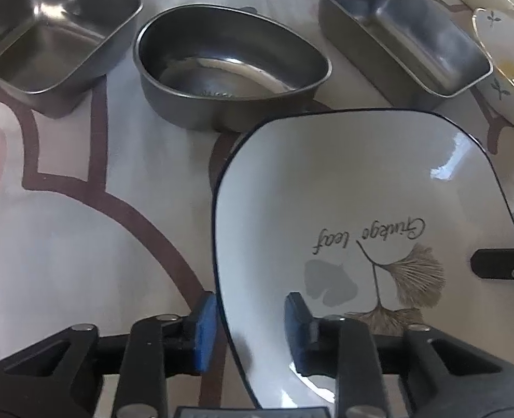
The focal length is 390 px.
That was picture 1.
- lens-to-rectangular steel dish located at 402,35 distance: 31.9 cm
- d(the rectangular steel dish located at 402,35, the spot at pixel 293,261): 25.4 cm
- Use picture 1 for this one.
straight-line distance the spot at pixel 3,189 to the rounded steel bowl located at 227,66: 17.2 cm
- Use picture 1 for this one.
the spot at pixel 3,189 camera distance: 20.3 cm
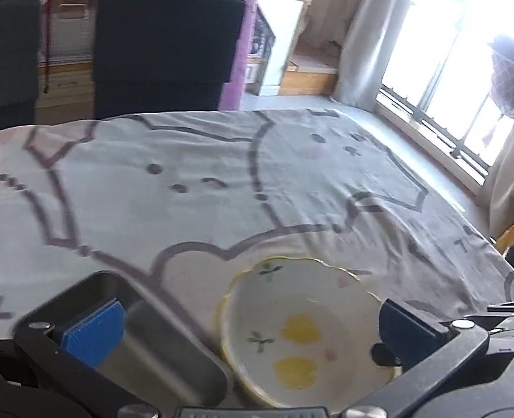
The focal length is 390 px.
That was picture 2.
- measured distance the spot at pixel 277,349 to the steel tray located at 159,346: 9.8 cm
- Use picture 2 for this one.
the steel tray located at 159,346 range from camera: 27.7 cm
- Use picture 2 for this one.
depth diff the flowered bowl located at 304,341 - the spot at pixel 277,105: -214.8 cm
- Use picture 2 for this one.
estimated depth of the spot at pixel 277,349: 31.0 cm
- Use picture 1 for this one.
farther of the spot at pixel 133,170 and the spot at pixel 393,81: The spot at pixel 393,81
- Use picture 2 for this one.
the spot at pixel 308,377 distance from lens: 29.6 cm
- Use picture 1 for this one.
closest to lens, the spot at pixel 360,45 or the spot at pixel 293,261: The spot at pixel 293,261
